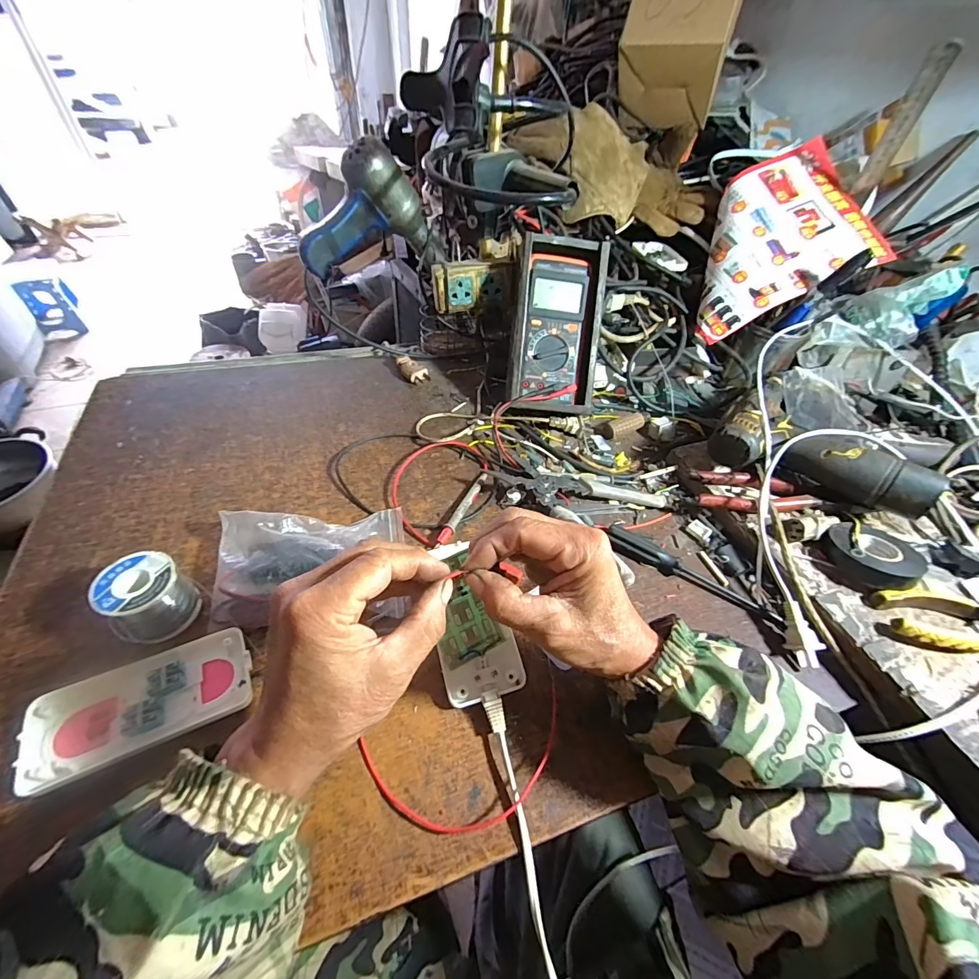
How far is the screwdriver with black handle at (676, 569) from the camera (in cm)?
41.0
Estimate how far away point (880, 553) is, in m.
0.387
